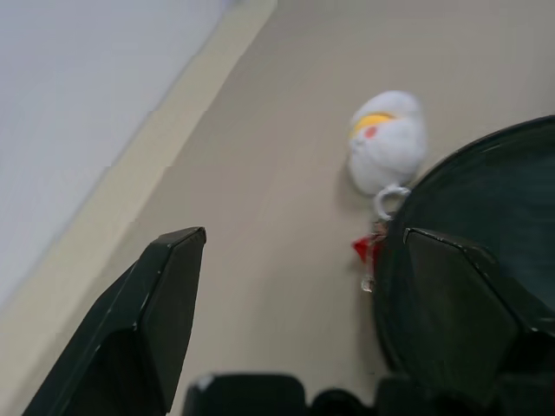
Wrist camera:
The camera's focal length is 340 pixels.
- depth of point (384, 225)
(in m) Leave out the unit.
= 0.201
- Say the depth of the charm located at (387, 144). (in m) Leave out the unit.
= 0.215
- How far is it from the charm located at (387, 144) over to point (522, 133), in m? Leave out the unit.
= 0.071
